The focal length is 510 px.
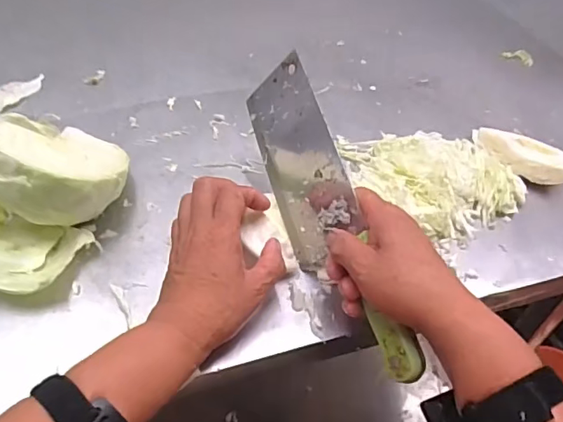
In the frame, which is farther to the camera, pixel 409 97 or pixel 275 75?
pixel 409 97

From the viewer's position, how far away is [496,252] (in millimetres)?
474

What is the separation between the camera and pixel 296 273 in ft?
1.45

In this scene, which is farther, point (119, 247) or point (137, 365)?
point (119, 247)

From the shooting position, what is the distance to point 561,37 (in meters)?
1.37

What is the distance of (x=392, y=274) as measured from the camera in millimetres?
338

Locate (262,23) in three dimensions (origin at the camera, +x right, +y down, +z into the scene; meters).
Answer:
(-0.030, -0.291, 0.792)

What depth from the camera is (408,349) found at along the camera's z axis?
359mm

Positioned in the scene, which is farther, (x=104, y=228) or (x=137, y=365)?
(x=104, y=228)

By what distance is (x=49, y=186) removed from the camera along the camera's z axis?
0.40 meters

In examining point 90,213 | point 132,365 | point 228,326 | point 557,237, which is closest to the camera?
point 132,365

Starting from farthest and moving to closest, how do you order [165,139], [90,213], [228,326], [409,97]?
[409,97] > [165,139] > [90,213] > [228,326]

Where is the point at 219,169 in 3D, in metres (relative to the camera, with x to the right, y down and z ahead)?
(-0.066, -0.044, 0.542)

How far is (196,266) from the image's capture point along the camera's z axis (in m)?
0.37

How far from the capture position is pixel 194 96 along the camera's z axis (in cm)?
63.6

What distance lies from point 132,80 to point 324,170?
0.35 metres

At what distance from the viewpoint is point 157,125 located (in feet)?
1.94

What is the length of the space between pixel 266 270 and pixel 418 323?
12.0cm

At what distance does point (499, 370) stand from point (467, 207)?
0.726 feet

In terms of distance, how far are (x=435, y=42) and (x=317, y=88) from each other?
0.22 metres

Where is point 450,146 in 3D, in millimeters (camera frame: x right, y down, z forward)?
(180, -68, 543)

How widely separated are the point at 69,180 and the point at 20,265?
87mm

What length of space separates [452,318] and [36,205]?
1.080ft
